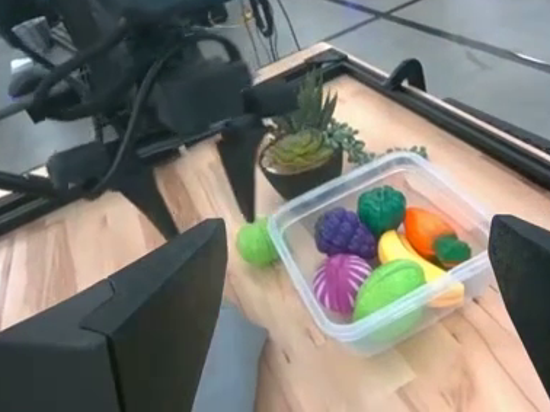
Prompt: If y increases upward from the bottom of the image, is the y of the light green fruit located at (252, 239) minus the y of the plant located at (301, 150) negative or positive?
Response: negative

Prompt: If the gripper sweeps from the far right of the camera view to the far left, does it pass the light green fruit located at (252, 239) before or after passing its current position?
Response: after

